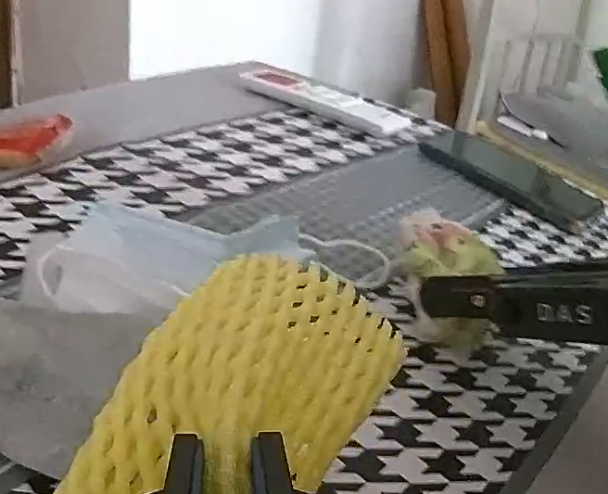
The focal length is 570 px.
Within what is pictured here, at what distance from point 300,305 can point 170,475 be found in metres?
0.07

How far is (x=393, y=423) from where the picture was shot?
22.7 cm

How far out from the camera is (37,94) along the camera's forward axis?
1.86 m

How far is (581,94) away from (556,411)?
2.07 m

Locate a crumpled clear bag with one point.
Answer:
(27,382)

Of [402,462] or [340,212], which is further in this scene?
[340,212]

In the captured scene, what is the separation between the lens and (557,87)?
1918 millimetres

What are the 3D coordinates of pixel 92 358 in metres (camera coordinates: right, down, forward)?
(-0.081, 0.042, 0.206)

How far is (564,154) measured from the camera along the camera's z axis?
1494 millimetres

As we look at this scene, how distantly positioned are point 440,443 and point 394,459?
0.02 m

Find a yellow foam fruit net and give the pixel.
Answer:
(249,363)

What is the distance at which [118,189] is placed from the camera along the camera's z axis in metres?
0.37

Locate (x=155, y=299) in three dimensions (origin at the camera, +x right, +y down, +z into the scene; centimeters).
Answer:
(-5.9, 2.1, 22.2)

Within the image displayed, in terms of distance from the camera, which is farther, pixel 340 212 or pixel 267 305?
pixel 340 212

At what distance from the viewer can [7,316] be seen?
21.2cm

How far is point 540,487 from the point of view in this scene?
20.5 cm

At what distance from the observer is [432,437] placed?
223 mm

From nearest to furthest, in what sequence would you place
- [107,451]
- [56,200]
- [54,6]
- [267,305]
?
1. [107,451]
2. [267,305]
3. [56,200]
4. [54,6]

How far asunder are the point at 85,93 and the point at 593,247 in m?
0.50
